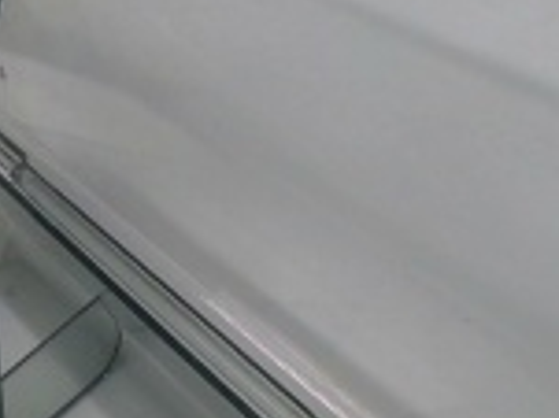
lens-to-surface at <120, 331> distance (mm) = 207
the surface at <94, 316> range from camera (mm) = 195
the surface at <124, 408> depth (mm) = 202
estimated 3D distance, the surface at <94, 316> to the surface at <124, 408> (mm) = 26
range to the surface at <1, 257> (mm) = 243
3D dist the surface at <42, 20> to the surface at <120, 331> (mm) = 79
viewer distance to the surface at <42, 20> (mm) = 191
